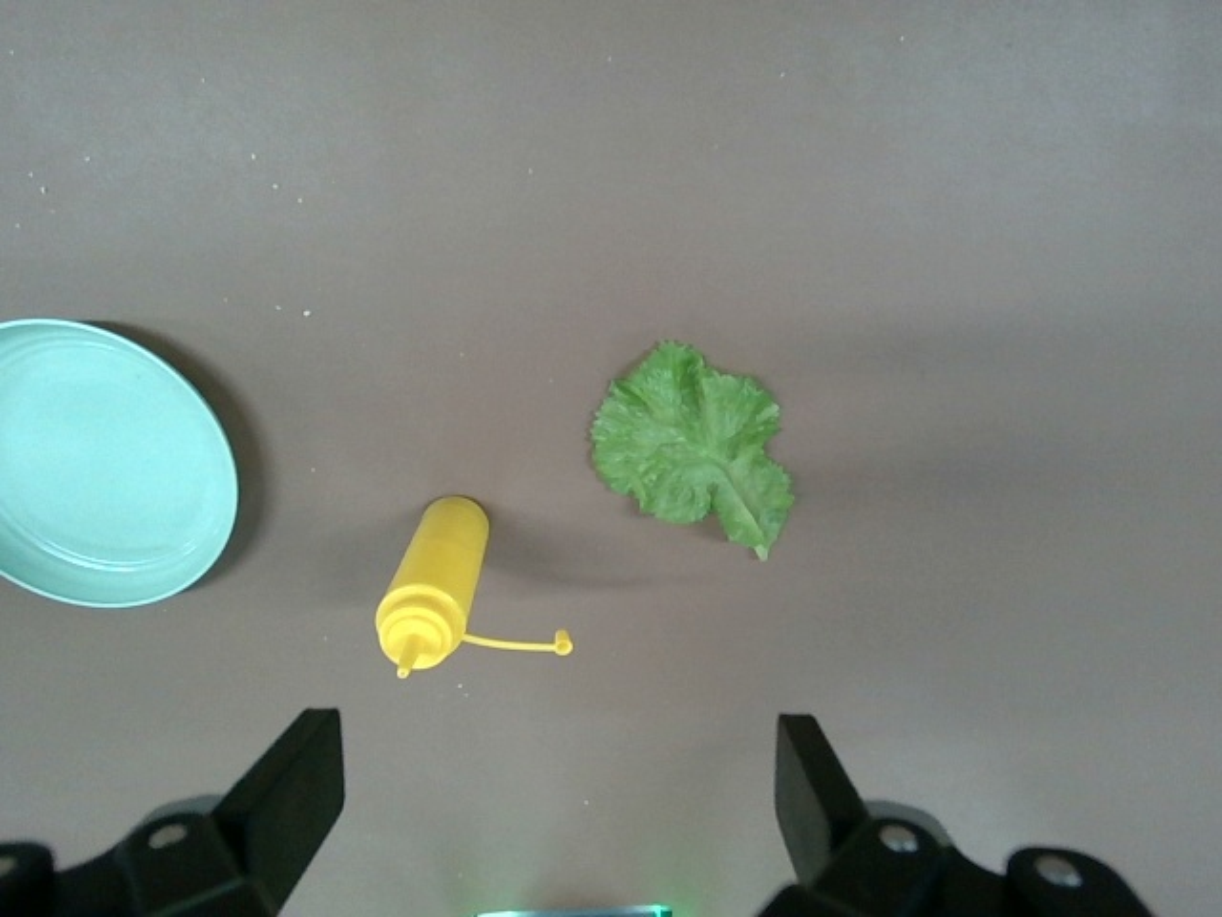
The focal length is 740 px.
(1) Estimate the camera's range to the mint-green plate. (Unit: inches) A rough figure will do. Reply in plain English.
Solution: The mint-green plate appears at a camera distance of 20 inches.
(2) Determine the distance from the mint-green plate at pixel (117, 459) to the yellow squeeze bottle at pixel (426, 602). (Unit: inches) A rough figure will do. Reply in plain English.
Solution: The estimated distance from the yellow squeeze bottle at pixel (426, 602) to the mint-green plate at pixel (117, 459) is 11 inches.
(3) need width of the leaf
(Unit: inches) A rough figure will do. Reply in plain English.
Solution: Side to side, the width of the leaf is about 6 inches.
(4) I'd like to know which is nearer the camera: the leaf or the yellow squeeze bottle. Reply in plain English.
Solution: Comparing the leaf with the yellow squeeze bottle, the nearer to the camera is the yellow squeeze bottle.
